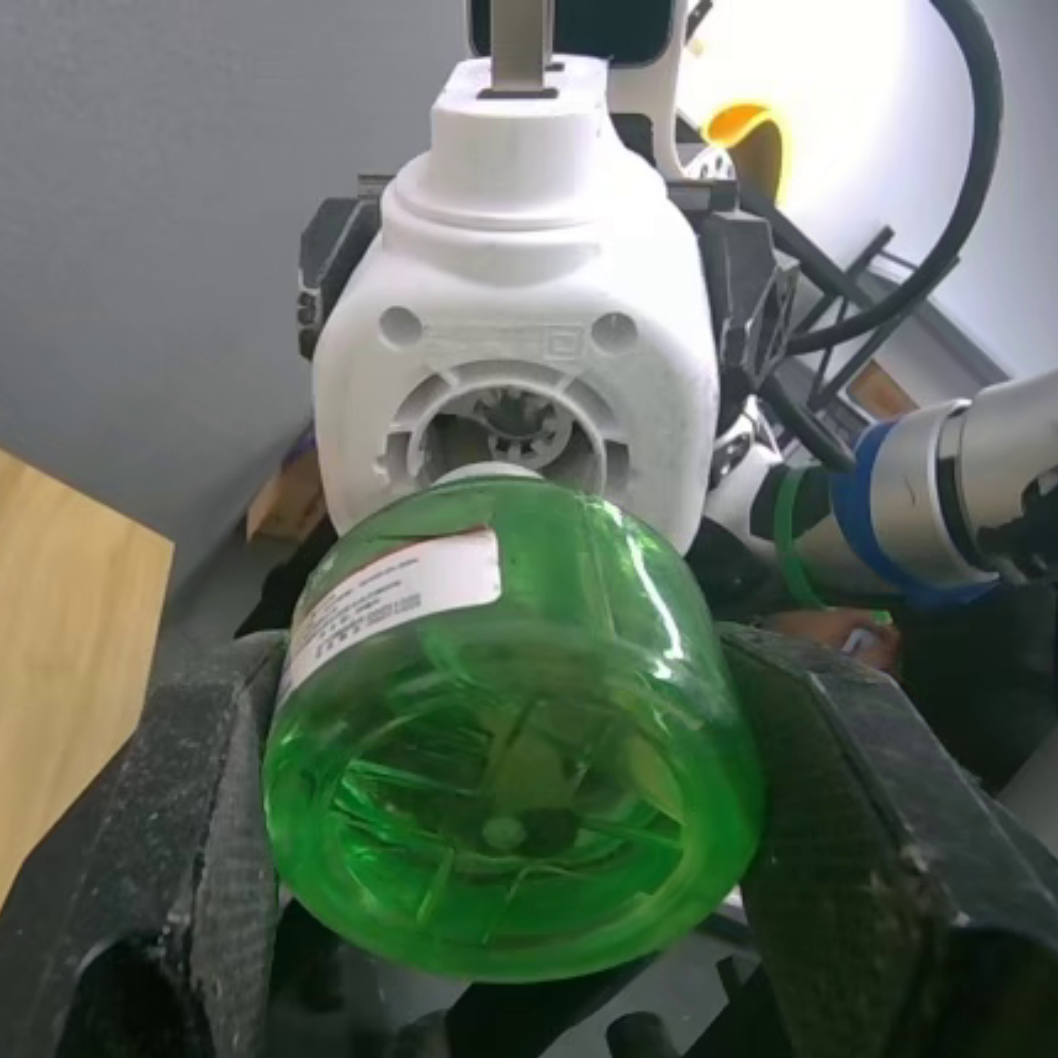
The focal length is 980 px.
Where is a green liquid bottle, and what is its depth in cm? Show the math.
Location: (511, 783)
Opposite edges: (421, 494), (566, 976)
Span in pixels = √((566 − 421)² + (976 − 494)²) = 503 px
True span ≈ 4.7 cm
Depth = focal length × true span ÷ span in pixels = 980 × 4.7 ÷ 503 = 9.2 cm
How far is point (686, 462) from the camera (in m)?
0.125
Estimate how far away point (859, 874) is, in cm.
6.6
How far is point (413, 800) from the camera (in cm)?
8.6
